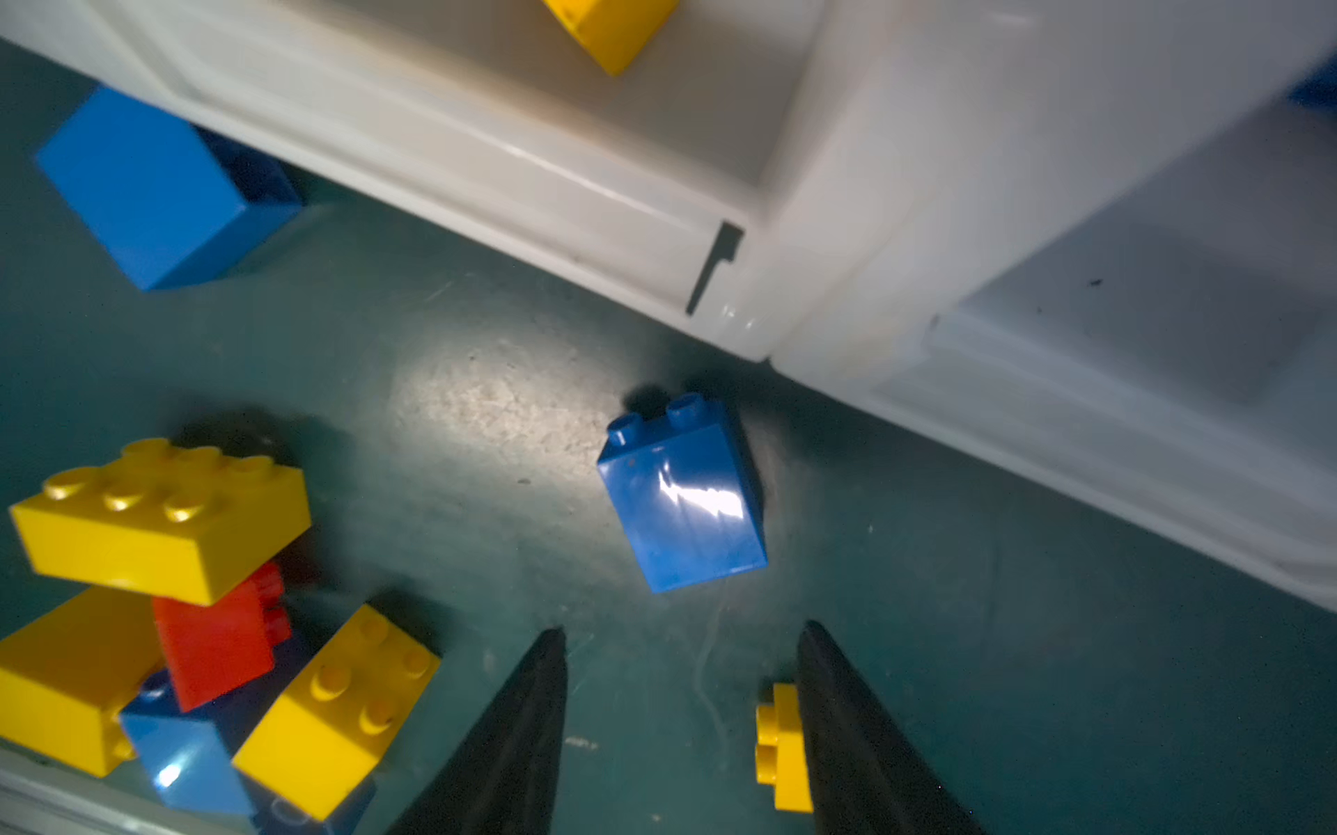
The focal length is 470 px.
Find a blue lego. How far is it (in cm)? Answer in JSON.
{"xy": [670, 465], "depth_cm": 11.1}
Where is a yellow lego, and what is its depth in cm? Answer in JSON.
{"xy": [169, 523], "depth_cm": 11.3}
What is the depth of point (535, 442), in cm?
13.1
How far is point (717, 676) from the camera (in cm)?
15.2
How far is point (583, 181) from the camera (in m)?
0.07
